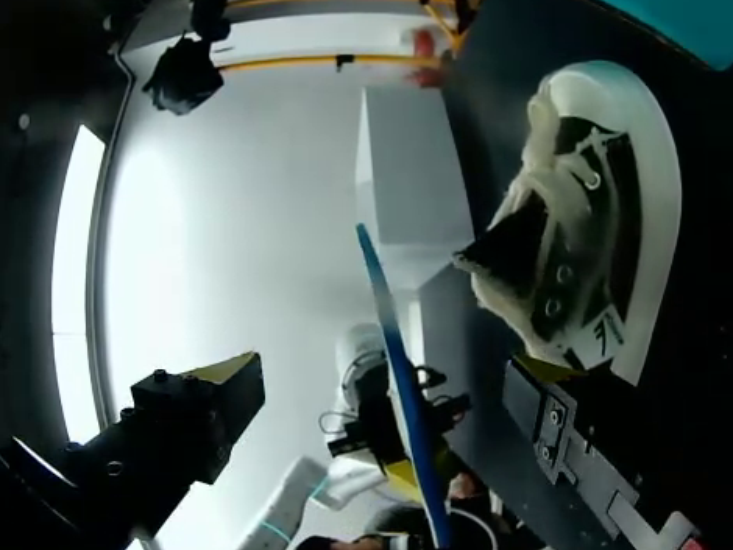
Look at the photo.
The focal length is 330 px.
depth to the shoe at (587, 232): 0.14 m
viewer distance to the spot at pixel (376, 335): 0.45 m
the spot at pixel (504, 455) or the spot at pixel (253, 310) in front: the spot at pixel (504, 455)
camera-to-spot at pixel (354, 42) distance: 1.92 m
